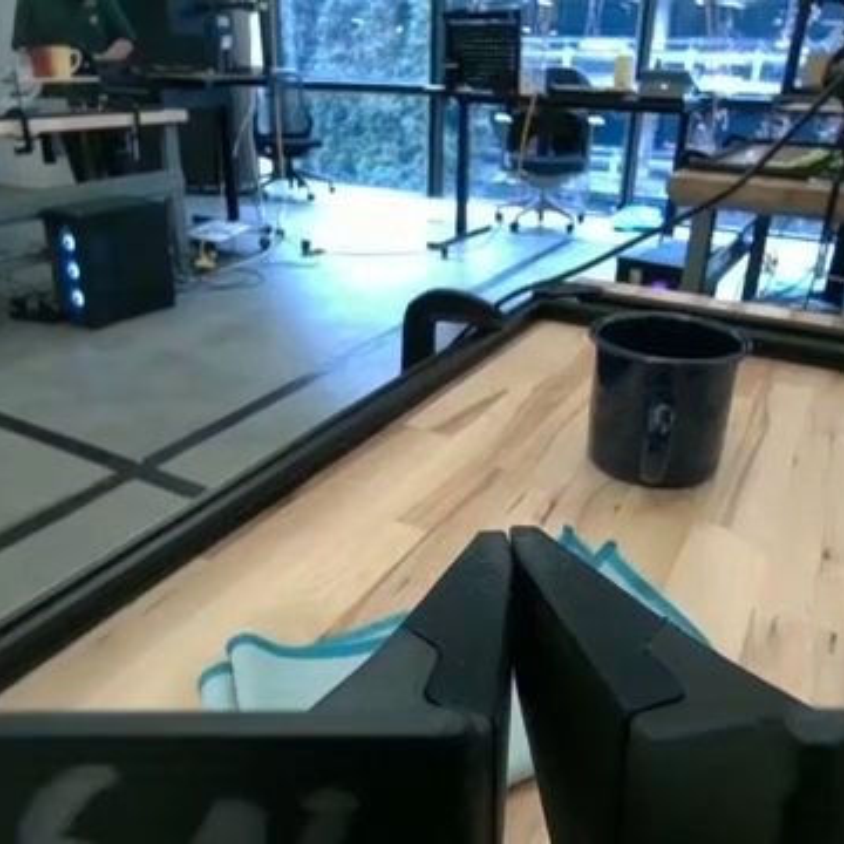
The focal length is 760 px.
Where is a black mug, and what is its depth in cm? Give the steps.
Location: (666, 397)
Edges: (590, 395), (728, 407)
Size in the image = sqrt((728 - 590)**2 + (407 - 395)**2) = 139 px
Actual size ~ 8.7 cm
Depth = focal length * actual size / size in the image = 760 * 8.7 / 139 = 47.6 cm
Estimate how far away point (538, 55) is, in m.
3.778
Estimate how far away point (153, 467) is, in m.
2.183
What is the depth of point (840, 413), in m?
0.611
